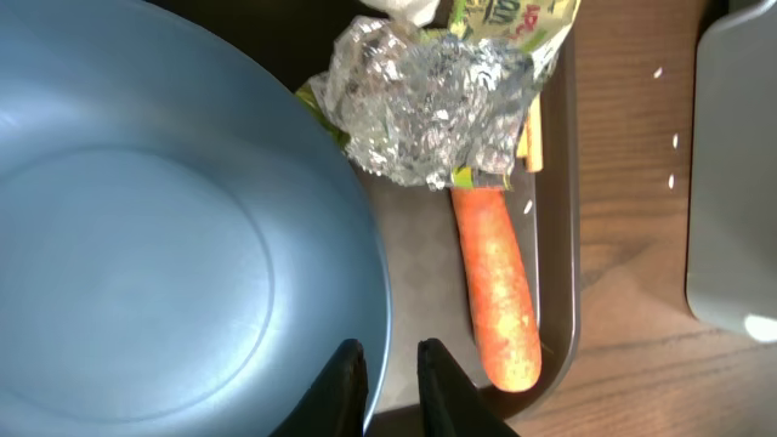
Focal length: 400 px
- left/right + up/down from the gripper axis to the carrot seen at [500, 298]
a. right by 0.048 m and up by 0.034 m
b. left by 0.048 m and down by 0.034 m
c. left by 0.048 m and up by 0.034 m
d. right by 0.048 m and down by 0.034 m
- d
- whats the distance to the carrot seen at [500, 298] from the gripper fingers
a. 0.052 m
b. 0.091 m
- b
